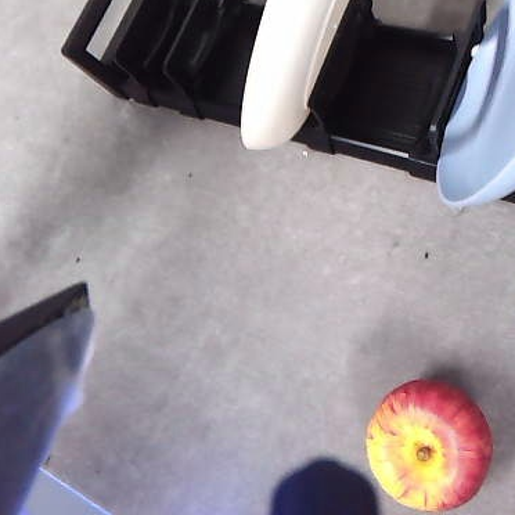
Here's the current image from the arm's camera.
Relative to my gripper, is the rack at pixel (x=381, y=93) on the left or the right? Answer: right
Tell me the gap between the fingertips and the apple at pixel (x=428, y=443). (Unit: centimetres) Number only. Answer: 25.3
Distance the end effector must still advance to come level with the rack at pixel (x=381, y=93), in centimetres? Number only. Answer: 37.1
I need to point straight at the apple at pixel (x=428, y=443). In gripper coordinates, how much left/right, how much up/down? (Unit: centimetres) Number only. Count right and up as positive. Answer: [6.3, -19.0]
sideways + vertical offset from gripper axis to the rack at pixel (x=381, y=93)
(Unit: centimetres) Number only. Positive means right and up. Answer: [5.3, -4.2]
